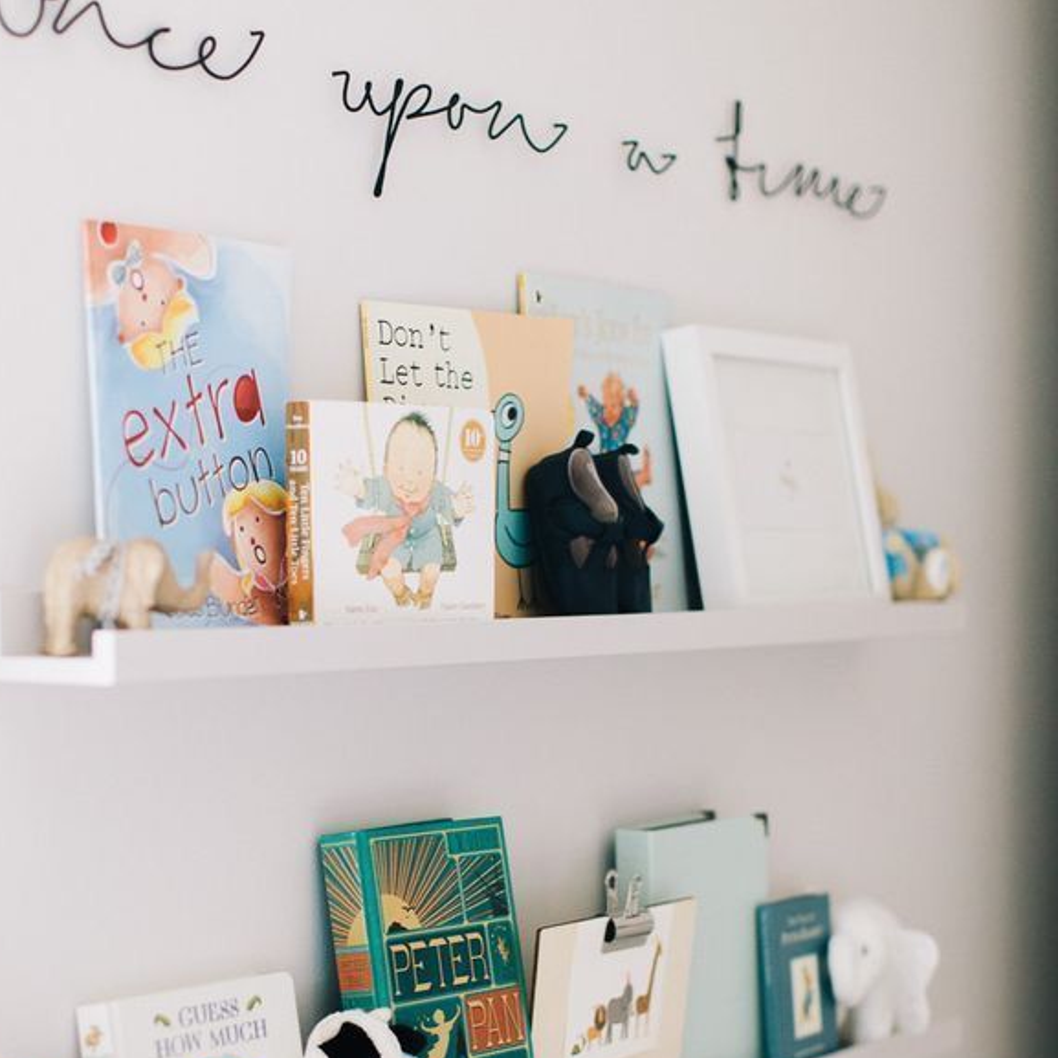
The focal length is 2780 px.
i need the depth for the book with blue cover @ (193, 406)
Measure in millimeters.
1904 mm.
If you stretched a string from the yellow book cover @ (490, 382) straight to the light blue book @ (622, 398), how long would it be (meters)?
0.173 m.
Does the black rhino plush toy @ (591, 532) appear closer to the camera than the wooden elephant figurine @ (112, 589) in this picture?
No.
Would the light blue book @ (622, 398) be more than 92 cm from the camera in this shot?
Yes.
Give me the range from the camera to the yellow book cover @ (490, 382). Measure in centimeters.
209.4 cm.
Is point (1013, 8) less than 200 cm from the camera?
No.
